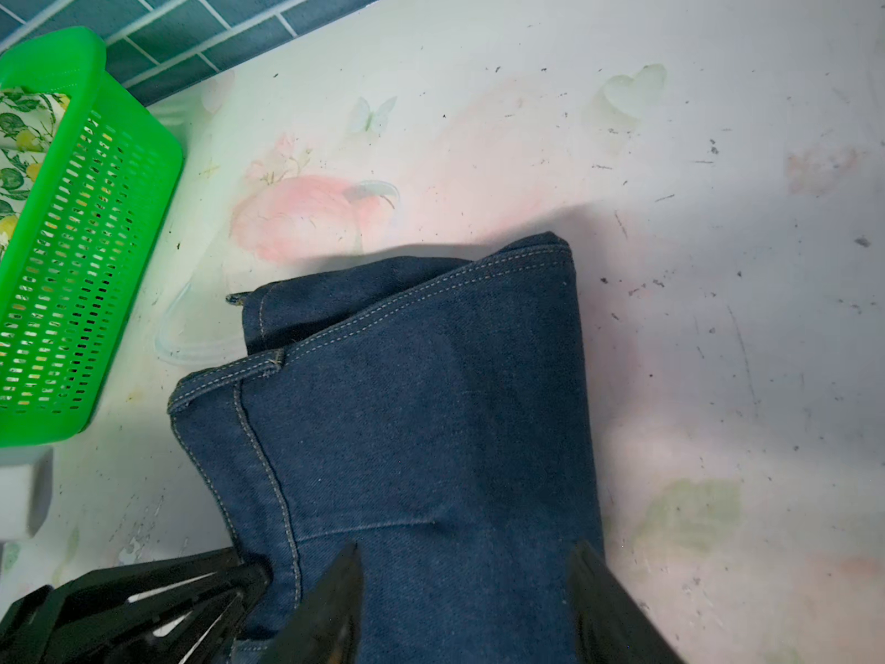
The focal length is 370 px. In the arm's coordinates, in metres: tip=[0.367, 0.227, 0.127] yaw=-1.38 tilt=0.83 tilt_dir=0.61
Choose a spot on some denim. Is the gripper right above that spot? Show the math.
Denim: at (393, 427)
Going straight down, the gripper lands at: (528, 516)
Offset right in the picture ~ -0.062 m
Offset up in the picture ~ 0.037 m
Picture right, in the arm's axes = (cos(yaw), sin(yaw)) = (cos(-1.38), sin(-1.38)) = (0.190, -0.982)
Picture up, in the arm's axes = (-sin(yaw), cos(yaw)) = (0.982, 0.190)
Move = offset right * picture right + offset up * picture up = -0.062 * (0.190, -0.982) + 0.037 * (0.982, 0.190) = (0.025, 0.068) m
Goal = tip + move = (0.367, 0.227) + (0.025, 0.068) = (0.392, 0.295) m
Distance to move = sqrt(0.025**2 + 0.068**2) = 0.072 m
Lined up (within 0.02 m)? 0.072 >= 0.02, so no
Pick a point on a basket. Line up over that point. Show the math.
Basket: at (21, 393)
Going straight down, the gripper lands at: (528, 516)
Offset right in the picture ~ -0.413 m
Offset up in the picture ~ 0.074 m
Picture right, in the arm's axes = (cos(yaw), sin(yaw)) = (cos(-1.38), sin(-1.38)) = (0.190, -0.982)
Picture up, in the arm's axes = (-sin(yaw), cos(yaw)) = (0.982, 0.190)
Move = offset right * picture right + offset up * picture up = -0.413 * (0.190, -0.982) + 0.074 * (0.982, 0.190) = (-0.006, 0.420) m
Goal = tip + move = (0.367, 0.227) + (-0.006, 0.420) = (0.361, 0.647) m
Distance to move = sqrt((-0.006)**2 + 0.420**2) = 0.420 m
Lined up to begin with (within 0.02 m)? 0.420 >= 0.02, so no
